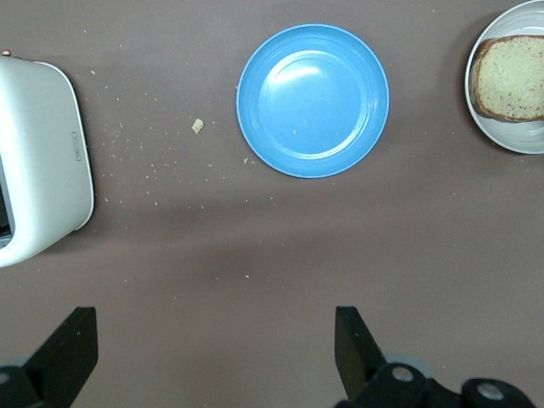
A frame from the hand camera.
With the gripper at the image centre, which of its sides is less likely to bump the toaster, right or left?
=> right
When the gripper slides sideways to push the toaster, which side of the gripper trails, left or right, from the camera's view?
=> right
